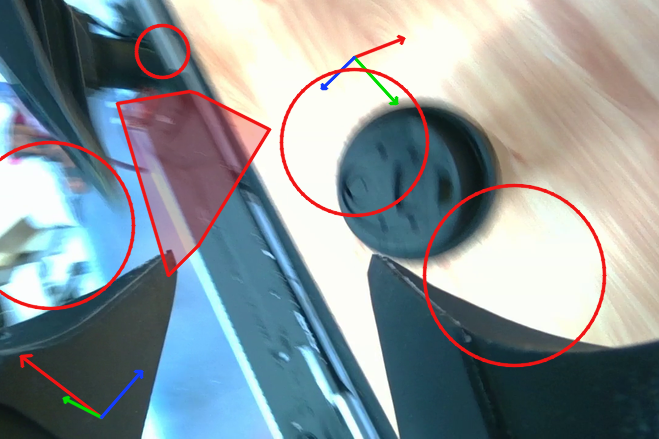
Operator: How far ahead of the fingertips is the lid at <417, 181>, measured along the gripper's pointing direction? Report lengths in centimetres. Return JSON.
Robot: {"value_cm": 5.4}
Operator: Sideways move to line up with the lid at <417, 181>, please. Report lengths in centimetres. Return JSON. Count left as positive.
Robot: {"left_cm": -7.1}
